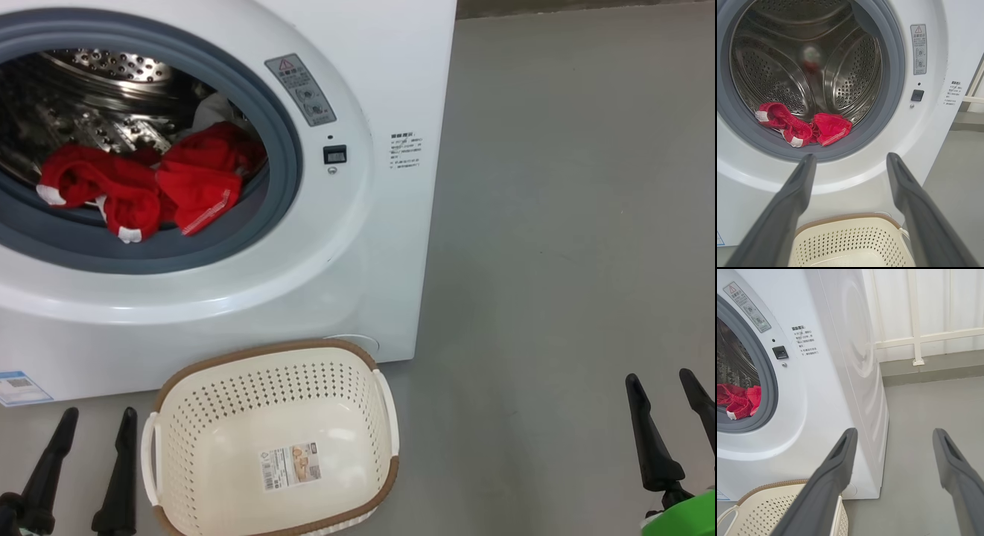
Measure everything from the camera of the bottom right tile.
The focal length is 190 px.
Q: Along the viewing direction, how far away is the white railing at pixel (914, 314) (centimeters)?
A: 92.2 cm.
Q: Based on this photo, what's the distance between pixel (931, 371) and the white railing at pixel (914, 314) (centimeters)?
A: 31.0 cm.
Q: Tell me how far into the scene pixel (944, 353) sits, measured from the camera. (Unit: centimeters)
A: 112.2 cm.
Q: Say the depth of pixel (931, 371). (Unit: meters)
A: 0.992 m.
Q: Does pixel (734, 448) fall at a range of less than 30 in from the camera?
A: Yes.
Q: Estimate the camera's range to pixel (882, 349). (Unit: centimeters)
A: 113.2 cm.
